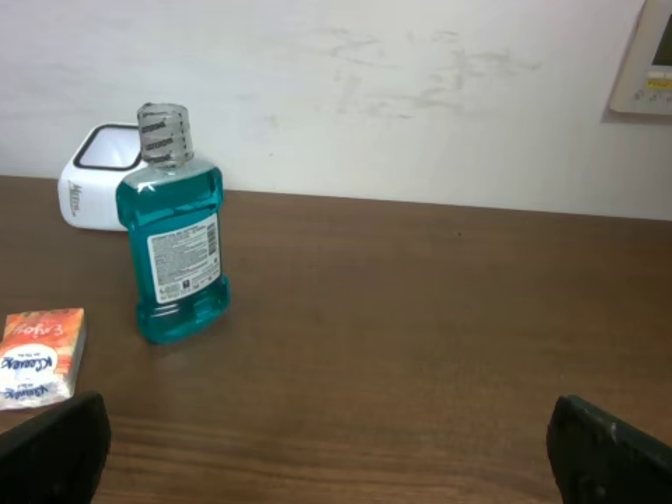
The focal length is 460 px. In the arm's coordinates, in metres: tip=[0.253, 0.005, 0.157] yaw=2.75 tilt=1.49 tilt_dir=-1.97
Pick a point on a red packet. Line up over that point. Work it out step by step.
Red packet: pixel (27, 380)
Spot straight below the gripper: below the image
Error right in the image ≈ -0.181 m
Error up in the image ≈ 0.140 m
Image right, in the arm's axes = (cos(yaw), sin(yaw)) = (cos(2.75), sin(2.75)) = (-0.924, 0.382)
Image up, in the arm's axes = (-sin(yaw), cos(yaw)) = (-0.382, -0.924)
Move = error right * image right + error up * image up = -0.181 * (-0.924, 0.382) + 0.140 * (-0.382, -0.924) = (0.114, -0.199) m
New position = tip + move = (0.253, 0.005) + (0.114, -0.199) = (0.367, -0.194) m
Length of the move = sqrt(0.114^2 + (-0.199)^2) = 0.229 m
Lined up before moving (within 0.02 m)? 0.229 >= 0.02, so no
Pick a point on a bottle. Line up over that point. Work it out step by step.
Bottle: pixel (170, 195)
Spot straight below the gripper: below the image
Error right in the image ≈ -0.103 m
Error up in the image ≈ 0.218 m
Image right, in the arm's axes = (cos(yaw), sin(yaw)) = (cos(2.75), sin(2.75)) = (-0.924, 0.382)
Image up, in the arm's axes = (-sin(yaw), cos(yaw)) = (-0.382, -0.924)
Move = error right * image right + error up * image up = -0.103 * (-0.924, 0.382) + 0.218 * (-0.382, -0.924) = (0.012, -0.241) m
New position = tip + move = (0.253, 0.005) + (0.012, -0.241) = (0.265, -0.236) m
Length of the move = sqrt(0.012^2 + (-0.241)^2) = 0.241 m
Lined up before moving (within 0.02 m)? 0.241 >= 0.02, so no
